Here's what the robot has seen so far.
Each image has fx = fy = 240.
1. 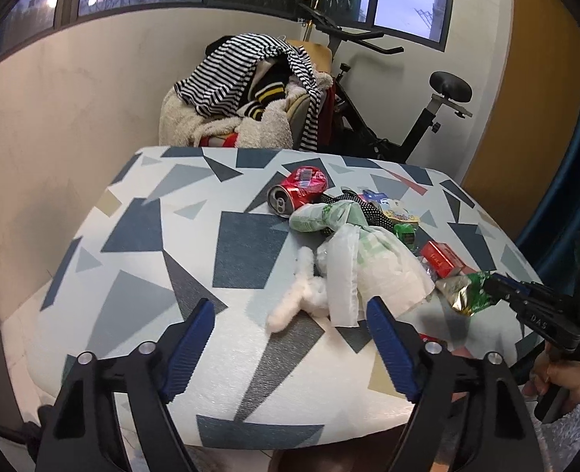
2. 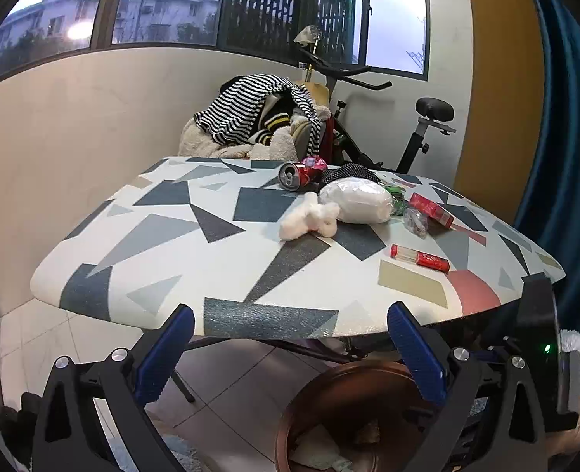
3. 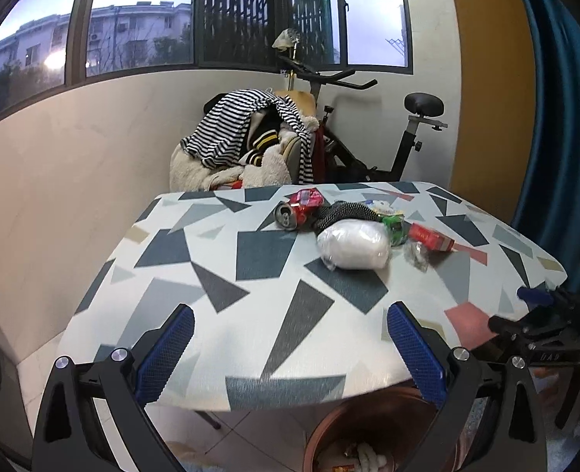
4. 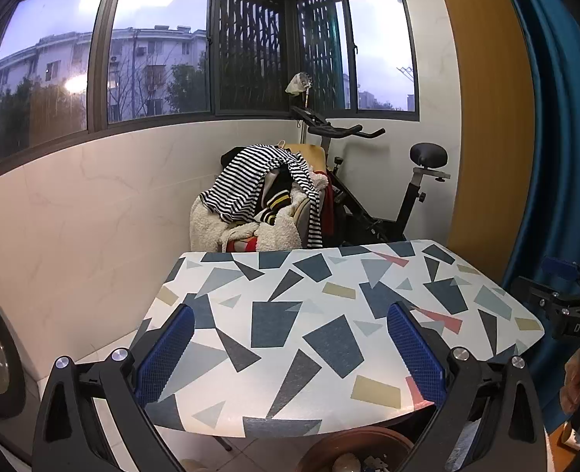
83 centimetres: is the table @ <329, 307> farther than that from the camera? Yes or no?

No

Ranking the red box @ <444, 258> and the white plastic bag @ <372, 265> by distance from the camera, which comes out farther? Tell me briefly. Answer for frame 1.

Probably the red box.

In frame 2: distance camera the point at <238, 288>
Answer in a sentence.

I'd say 22 centimetres.

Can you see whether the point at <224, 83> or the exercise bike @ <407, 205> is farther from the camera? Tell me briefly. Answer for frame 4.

The point at <224, 83>.

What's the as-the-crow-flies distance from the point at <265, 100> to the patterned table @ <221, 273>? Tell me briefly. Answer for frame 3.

Around 79 centimetres.

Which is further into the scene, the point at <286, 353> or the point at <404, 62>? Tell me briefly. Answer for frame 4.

Farther: the point at <404, 62>

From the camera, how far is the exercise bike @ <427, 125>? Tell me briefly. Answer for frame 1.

86 centimetres.

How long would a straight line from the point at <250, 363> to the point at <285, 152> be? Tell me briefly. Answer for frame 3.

Best guess: 71 centimetres.

